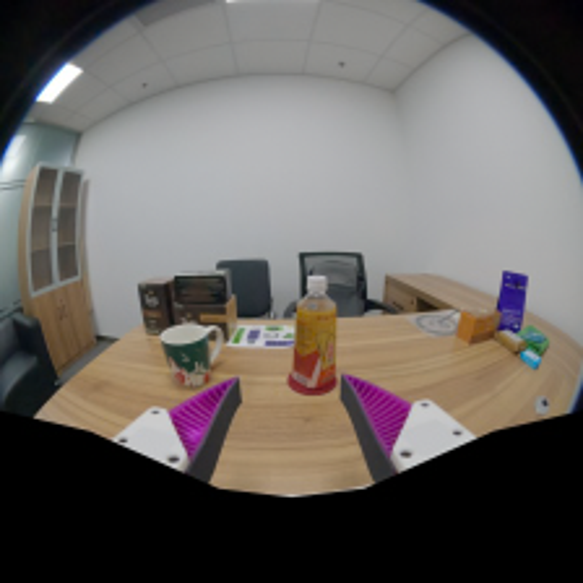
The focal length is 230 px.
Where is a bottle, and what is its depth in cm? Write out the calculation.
Location: (316, 339)
Edge pixels: (295, 332), (334, 337)
Size in pixels = √((334 - 295)² + (337 - 332)²) = 39 px
Actual size ≈ 5.8 cm
Depth = focal length · actual size / size in pixels = 230 · 5.8 / 39 = 34.2 cm
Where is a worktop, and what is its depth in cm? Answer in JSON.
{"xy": [118, 391], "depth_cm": 28.6}
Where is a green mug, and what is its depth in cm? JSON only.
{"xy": [188, 352], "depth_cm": 32.2}
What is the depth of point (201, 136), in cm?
137.7
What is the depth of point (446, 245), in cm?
131.2
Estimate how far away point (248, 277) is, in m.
1.452
